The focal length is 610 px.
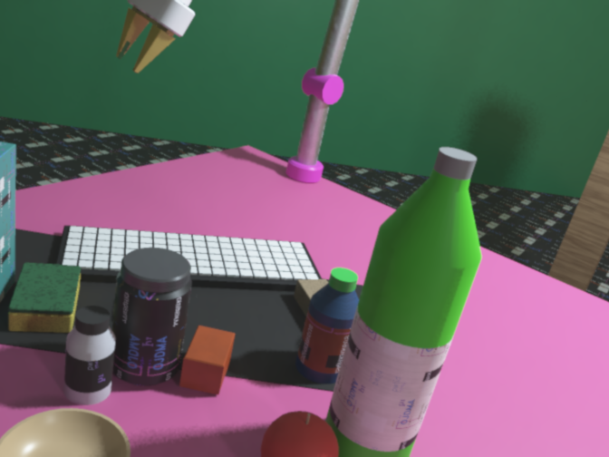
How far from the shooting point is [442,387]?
0.727 m

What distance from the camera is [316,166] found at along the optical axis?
1266 millimetres

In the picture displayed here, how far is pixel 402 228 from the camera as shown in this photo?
0.490 metres

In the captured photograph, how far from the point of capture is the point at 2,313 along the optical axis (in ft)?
2.243

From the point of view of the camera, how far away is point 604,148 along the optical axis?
188.7cm

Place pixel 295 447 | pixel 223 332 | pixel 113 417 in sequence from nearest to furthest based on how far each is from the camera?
pixel 295 447
pixel 113 417
pixel 223 332

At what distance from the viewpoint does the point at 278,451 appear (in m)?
0.518

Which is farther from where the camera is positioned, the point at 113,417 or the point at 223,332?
the point at 223,332

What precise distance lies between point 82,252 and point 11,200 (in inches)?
5.56

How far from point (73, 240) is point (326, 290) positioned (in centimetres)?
37.7

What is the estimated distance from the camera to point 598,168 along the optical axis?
6.266 ft

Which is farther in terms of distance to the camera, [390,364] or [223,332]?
[223,332]

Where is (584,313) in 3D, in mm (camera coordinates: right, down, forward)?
(448, 136, 981)

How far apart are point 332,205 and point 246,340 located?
19.77 inches

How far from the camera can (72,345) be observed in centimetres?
56.3

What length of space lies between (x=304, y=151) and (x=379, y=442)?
0.784m

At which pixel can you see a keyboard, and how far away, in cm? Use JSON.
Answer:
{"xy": [200, 250], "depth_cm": 87.2}

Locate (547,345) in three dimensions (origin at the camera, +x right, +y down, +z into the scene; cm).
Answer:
(34.4, 16.5, 86.7)

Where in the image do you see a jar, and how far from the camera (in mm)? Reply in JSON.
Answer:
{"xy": [150, 315], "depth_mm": 582}

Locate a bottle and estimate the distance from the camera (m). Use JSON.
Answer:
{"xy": [89, 357], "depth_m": 0.564}
